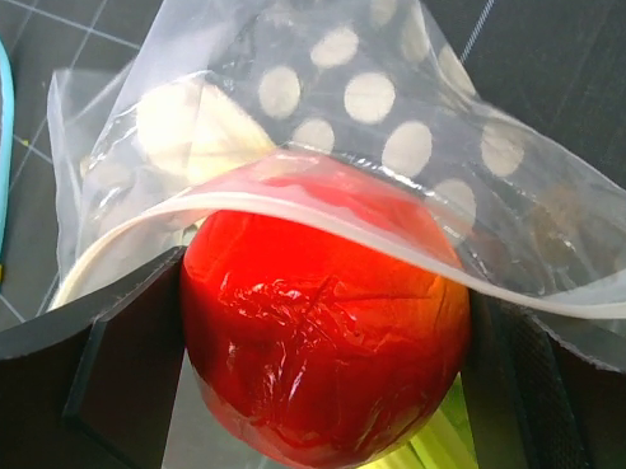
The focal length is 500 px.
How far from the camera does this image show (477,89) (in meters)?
0.23

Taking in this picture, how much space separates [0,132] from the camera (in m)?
0.42

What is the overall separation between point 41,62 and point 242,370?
1.409 ft

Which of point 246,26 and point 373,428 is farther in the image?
point 246,26

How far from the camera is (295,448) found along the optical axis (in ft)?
0.34

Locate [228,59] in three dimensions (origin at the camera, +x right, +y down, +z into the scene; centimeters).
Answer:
(-5.4, -11.3, 31.7)

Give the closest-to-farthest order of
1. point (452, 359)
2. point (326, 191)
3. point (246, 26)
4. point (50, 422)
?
1. point (50, 422)
2. point (452, 359)
3. point (326, 191)
4. point (246, 26)

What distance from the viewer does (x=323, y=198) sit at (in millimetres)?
120

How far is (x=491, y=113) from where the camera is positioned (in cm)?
23.0

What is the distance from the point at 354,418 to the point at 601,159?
0.17 metres

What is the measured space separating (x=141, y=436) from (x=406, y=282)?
5.9cm

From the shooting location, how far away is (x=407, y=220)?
12.3 cm

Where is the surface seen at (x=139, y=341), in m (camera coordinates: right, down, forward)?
(-0.028, 0.017, 0.082)

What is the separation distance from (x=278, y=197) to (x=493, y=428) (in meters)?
0.07

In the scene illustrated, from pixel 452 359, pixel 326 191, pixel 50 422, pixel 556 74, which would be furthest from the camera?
pixel 556 74

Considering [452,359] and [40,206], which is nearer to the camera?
[452,359]

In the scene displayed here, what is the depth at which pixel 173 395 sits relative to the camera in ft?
0.28

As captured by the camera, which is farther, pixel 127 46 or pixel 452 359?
pixel 127 46

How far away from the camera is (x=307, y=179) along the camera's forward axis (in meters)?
0.13

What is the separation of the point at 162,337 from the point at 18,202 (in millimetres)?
383

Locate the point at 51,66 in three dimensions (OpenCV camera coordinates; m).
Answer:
(-0.221, -0.142, 0.420)

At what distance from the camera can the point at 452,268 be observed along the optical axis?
108mm
